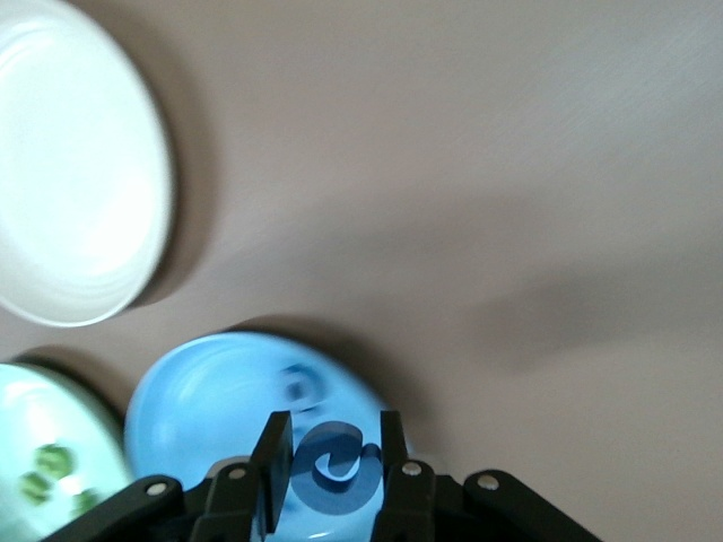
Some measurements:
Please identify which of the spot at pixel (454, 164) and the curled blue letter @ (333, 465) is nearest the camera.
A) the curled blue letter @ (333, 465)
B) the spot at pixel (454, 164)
A
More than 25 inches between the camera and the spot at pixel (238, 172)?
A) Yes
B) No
B
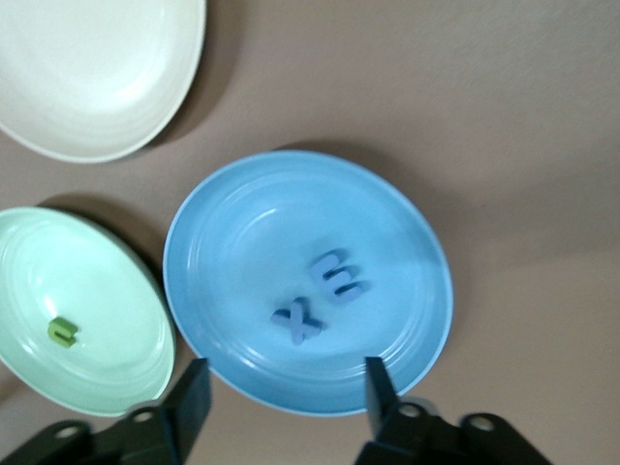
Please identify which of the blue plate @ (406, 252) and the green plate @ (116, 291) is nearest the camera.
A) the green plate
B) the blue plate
B
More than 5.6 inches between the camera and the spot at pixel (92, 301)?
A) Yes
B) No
A
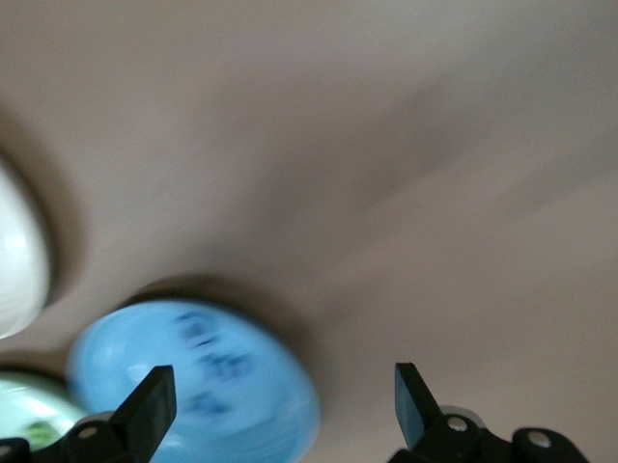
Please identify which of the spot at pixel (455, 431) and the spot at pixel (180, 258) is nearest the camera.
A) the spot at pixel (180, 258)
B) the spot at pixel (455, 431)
B
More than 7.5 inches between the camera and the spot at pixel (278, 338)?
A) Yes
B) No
A
